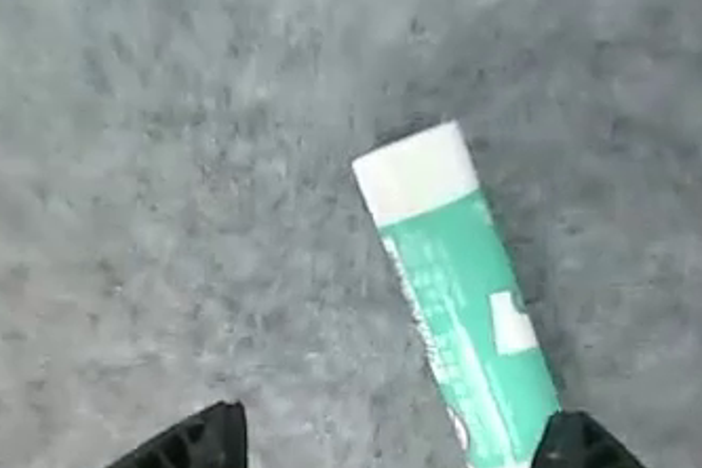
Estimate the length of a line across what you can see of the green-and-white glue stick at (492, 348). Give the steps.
Real size ≈ 1.9 cm
Edge pixels: (432, 372), (534, 333)
Apparent size = √((534 - 432)² + (372 - 333)²) = 109 px
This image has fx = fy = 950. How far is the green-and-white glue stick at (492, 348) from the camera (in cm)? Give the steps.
Depth = focal length × real size / apparent size = 950 × 1.9 / 109 = 16.6 cm
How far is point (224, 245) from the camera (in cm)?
18.4
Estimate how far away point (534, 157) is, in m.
0.182
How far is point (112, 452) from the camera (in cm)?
18.7
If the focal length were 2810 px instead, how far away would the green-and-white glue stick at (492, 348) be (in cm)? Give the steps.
Depth = focal length × real size / apparent size = 2810 × 1.9 / 109 = 49.0 cm
